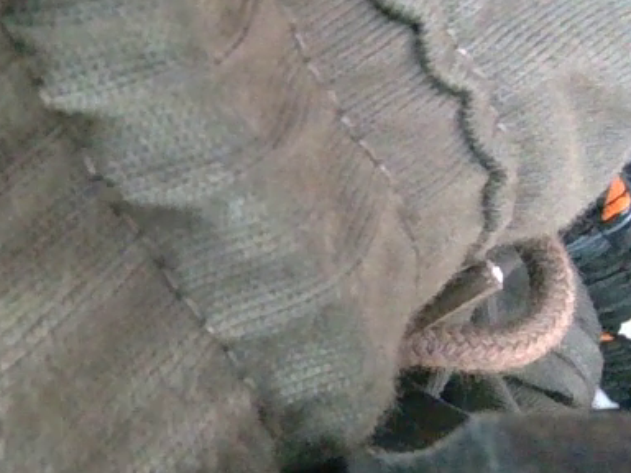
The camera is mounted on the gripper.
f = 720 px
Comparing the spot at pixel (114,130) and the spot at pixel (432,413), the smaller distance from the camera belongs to the spot at pixel (114,130).
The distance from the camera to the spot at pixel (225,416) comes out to 6.5cm.
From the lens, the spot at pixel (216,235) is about 6.4cm away.
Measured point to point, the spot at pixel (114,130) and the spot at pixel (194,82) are 0.8cm apart.
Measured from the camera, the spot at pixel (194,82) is 5.9cm away.
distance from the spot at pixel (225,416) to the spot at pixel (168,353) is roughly 0.8cm
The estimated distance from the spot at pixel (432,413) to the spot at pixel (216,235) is 3.4cm.
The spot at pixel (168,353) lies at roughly 6.3cm from the camera.
